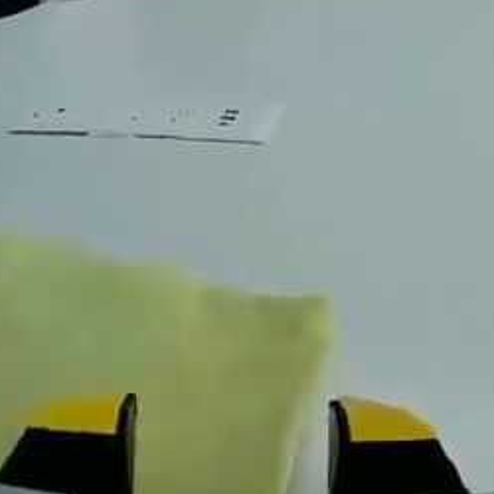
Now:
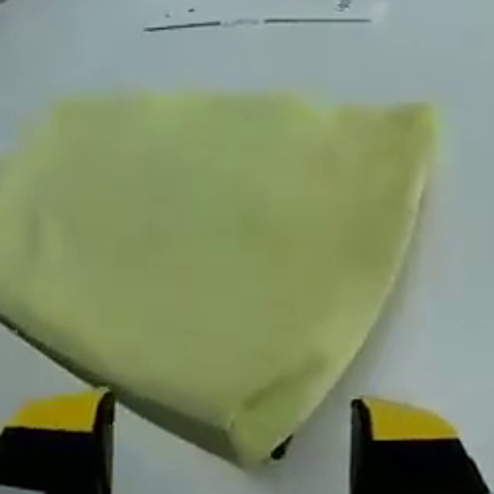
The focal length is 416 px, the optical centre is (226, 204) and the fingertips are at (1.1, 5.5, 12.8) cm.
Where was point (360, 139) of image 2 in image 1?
[235, 341]
